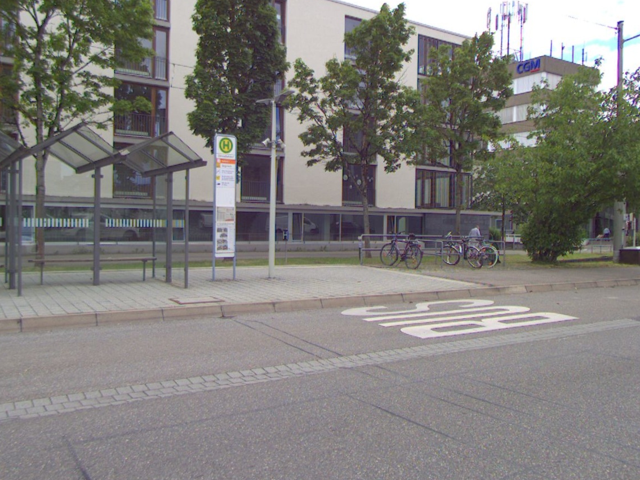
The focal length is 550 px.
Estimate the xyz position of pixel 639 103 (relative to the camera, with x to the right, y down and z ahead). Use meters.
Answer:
(10.58, -4.36, 19.25)

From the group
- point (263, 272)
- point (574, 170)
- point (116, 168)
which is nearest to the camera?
point (263, 272)

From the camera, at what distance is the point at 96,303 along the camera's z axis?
27.1 feet

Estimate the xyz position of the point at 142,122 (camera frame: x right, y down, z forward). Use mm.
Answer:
(-9153, -5818, 27849)

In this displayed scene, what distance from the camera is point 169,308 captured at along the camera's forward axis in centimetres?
850

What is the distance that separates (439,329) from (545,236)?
13.4m

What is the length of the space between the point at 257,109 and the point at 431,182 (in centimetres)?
1890

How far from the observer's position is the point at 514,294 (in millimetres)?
12376

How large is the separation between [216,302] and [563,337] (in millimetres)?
5201

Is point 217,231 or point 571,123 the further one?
point 571,123

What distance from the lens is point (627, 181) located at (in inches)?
727

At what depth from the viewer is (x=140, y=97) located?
58.6 ft

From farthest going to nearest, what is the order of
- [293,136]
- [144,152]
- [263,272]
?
[293,136], [263,272], [144,152]

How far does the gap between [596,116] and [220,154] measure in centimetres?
1272

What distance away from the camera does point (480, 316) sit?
9679 mm

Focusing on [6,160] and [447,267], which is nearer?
[6,160]

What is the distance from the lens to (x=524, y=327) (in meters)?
9.01

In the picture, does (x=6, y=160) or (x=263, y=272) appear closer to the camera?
(x=6, y=160)

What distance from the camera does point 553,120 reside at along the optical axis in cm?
1824

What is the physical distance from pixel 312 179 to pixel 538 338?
23.5 meters

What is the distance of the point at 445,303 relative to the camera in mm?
10752

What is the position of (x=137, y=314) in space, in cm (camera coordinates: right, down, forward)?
(-273, 106, 813)

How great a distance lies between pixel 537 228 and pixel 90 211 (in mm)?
15686
